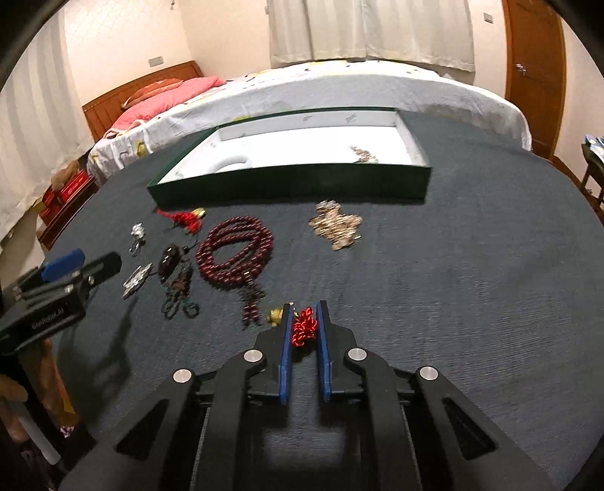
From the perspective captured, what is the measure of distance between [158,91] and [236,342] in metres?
1.685

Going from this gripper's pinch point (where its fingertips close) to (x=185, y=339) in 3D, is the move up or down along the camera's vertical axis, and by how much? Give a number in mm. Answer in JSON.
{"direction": "down", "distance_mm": 24}

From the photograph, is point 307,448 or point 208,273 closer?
point 307,448

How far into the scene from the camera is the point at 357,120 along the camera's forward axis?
1.074 ft

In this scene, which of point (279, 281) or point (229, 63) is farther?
point (229, 63)

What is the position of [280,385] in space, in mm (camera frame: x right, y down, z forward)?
(-8, 41, 64)

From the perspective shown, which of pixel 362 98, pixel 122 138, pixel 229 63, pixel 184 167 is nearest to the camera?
pixel 184 167

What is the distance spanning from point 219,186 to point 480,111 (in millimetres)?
636

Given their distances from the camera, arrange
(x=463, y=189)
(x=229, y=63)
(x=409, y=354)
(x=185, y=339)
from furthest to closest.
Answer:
(x=229, y=63) → (x=463, y=189) → (x=185, y=339) → (x=409, y=354)

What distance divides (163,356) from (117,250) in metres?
0.189

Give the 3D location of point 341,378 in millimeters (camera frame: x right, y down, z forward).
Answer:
(12, 40, 67)

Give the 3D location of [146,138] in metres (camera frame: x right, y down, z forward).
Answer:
(-0.674, -0.485, 0.721)

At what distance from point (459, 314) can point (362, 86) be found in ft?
1.879

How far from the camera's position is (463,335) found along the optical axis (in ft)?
0.359

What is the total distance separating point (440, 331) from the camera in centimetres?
11.5

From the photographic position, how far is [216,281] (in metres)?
0.163

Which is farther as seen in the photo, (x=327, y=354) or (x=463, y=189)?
(x=463, y=189)

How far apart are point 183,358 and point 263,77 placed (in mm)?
1273

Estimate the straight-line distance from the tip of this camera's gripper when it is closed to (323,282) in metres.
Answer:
0.031

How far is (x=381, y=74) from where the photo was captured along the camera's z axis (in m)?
0.428

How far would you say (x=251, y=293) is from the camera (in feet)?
0.503

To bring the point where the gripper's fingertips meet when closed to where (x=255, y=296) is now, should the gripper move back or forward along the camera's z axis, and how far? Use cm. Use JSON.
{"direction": "forward", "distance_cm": 2.3}

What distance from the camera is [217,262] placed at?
7.15 inches

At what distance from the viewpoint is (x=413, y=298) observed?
0.438 feet

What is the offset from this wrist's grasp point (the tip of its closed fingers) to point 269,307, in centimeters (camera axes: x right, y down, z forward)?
(-2.5, -0.1, 1.8)

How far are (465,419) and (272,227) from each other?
186 mm

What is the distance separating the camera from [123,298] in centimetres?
17.1
